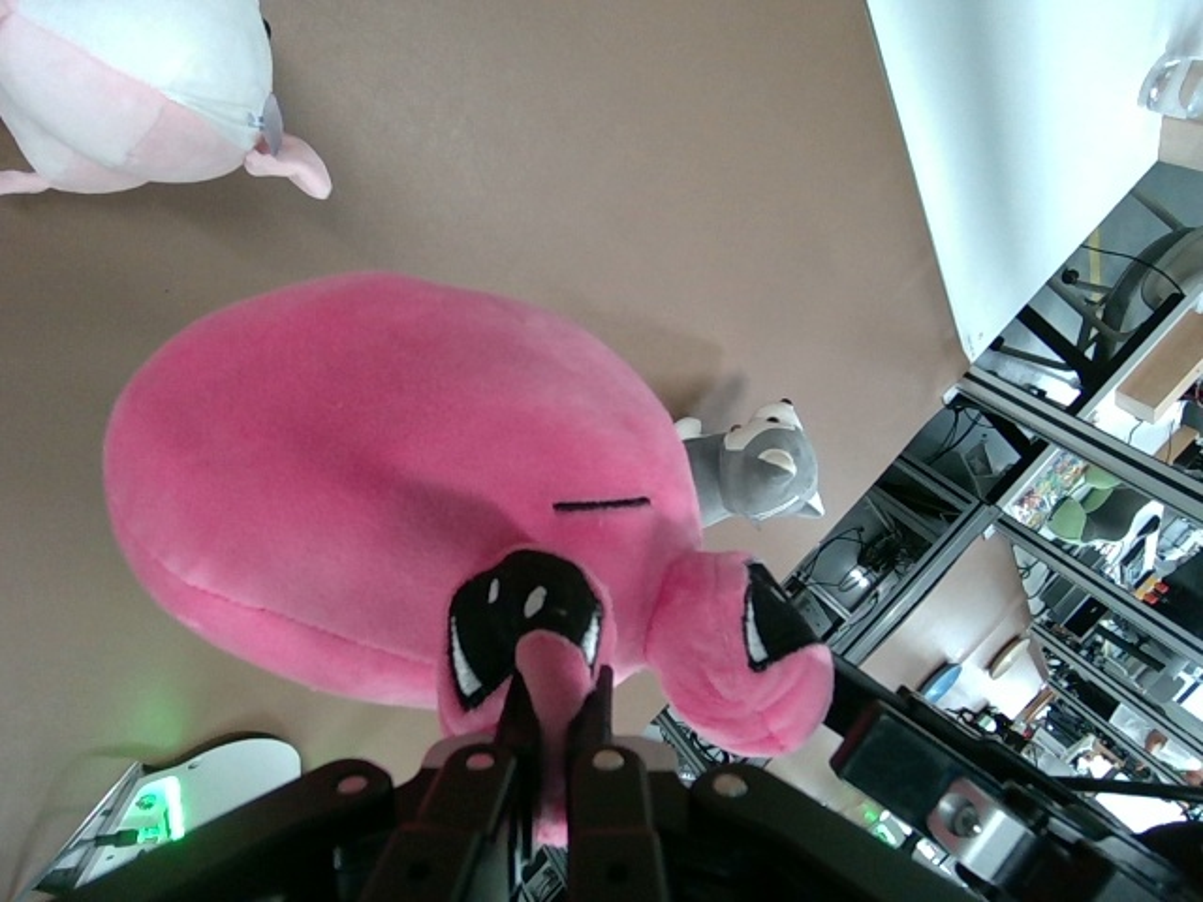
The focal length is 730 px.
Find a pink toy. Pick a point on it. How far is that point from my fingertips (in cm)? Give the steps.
Where the fingertips would meet: pixel (561, 734), depth ≈ 16.4 cm
Pink toy: pixel (403, 489), depth ≈ 19.3 cm
Forward = object depth − fingertip depth = 19.3 − 16.4 = 2.9 cm
Right of the fingertips ≈ -4.4 cm
Down from the fingertips ≈ -5.4 cm
Total distance = √(forward² + right² + down²) = √(2.9² + (-4.4)² + (-5.4)²) = 7.5 cm
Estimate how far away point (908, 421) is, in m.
1.21
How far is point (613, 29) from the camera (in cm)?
55.2
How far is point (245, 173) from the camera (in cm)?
46.5
